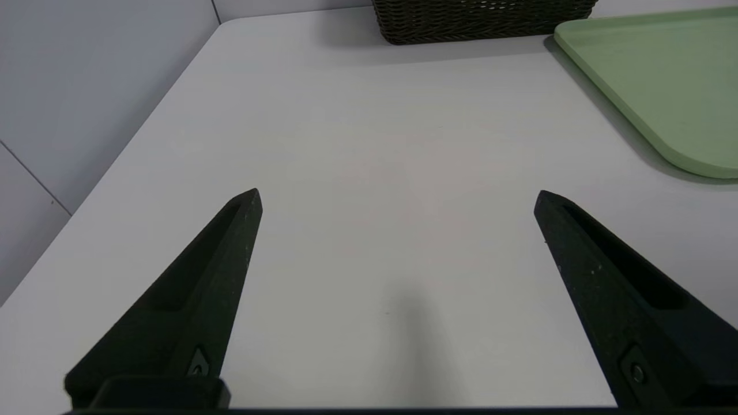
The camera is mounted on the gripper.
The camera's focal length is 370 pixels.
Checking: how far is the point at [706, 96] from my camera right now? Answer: Around 12.1 in
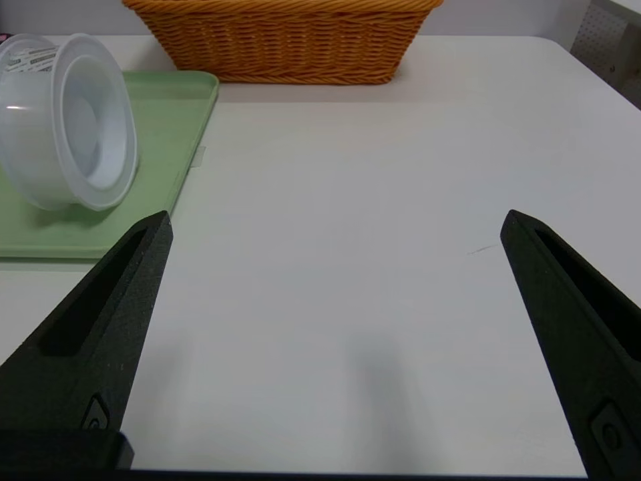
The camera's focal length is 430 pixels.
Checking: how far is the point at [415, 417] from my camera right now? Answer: Around 7.6 in
